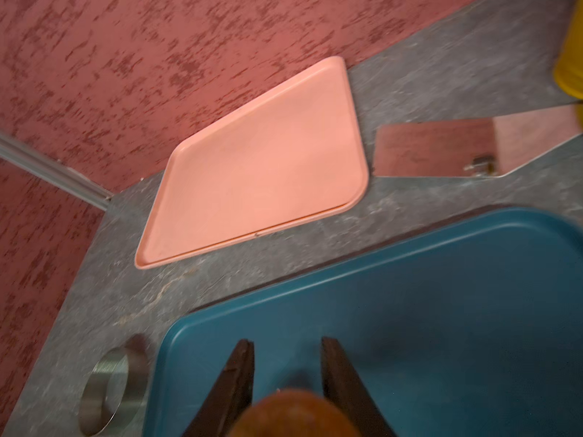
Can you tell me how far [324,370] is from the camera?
0.320 ft

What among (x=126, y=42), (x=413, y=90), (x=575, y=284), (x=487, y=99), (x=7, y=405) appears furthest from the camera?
(x=7, y=405)

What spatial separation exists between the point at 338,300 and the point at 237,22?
371mm

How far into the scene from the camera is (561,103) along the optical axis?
20.5cm

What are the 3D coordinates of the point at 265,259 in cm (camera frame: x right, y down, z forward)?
(-3.0, 4.3, 28.2)

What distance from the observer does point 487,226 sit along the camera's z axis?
0.189 metres

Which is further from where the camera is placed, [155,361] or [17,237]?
[17,237]

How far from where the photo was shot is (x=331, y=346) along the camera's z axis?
0.091 meters

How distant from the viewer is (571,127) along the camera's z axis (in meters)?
0.186

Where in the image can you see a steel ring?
(112, 381)

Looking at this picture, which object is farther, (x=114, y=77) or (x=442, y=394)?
(x=114, y=77)

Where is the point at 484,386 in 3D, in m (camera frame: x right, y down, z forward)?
(0.115, 0.094, 0.152)

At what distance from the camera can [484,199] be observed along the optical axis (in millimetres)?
201

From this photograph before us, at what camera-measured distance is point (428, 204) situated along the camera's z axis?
8.69 inches

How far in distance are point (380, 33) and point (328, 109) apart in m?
0.137

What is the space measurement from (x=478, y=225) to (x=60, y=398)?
55.4 cm

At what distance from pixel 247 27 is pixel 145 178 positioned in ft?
1.286

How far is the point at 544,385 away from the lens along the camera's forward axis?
141 millimetres
